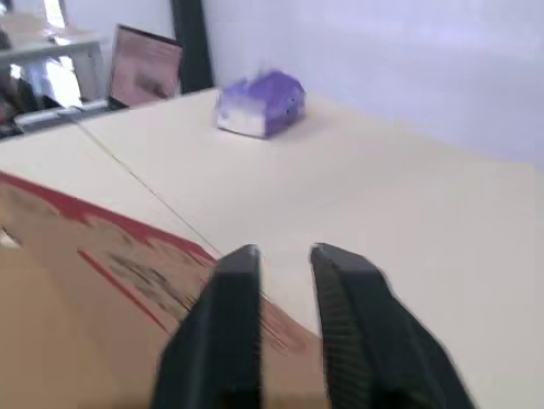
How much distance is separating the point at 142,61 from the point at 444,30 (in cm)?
71.9

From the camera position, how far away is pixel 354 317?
0.223ft

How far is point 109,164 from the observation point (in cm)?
59.1

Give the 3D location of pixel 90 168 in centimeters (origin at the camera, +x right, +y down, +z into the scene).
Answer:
(-25.0, -4.9, 58.3)

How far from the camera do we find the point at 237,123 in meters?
0.663

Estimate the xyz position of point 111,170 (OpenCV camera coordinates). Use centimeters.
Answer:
(-21.7, -4.5, 57.4)

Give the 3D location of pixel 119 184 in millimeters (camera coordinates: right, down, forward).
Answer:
(-195, -25, 542)

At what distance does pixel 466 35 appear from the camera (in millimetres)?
737

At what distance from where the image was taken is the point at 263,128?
0.640 meters

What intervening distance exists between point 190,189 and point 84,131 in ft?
0.961

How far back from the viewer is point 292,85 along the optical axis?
2.220 feet

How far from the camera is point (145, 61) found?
1088 millimetres

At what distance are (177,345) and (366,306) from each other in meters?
0.031

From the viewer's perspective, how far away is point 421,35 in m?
0.795

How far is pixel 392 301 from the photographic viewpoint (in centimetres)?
7.2
